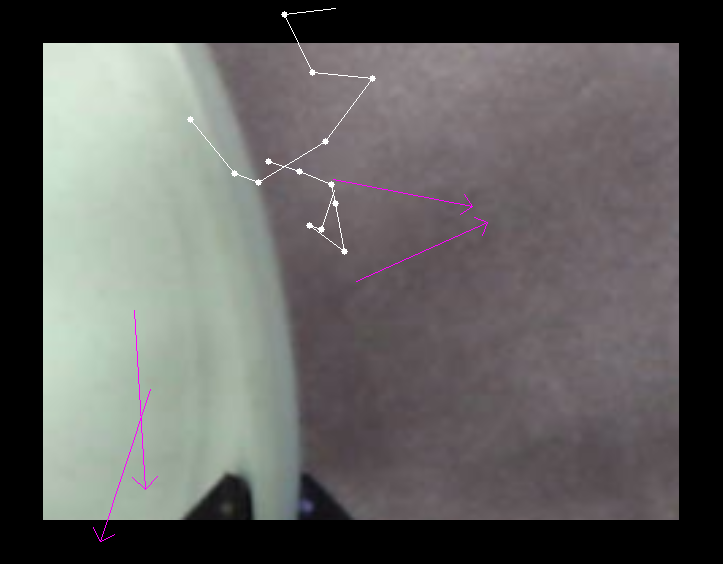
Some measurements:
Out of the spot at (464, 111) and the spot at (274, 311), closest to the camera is the spot at (274, 311).
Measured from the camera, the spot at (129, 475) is 15.5 centimeters away.
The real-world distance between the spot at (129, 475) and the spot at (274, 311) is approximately 4.3 centimeters.
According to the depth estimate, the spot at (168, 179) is 13.9 centimeters from the camera.
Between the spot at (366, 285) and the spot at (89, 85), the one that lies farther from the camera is the spot at (366, 285).
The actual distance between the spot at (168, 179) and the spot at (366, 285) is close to 21.1 centimeters.
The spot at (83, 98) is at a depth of 14.1 centimeters.
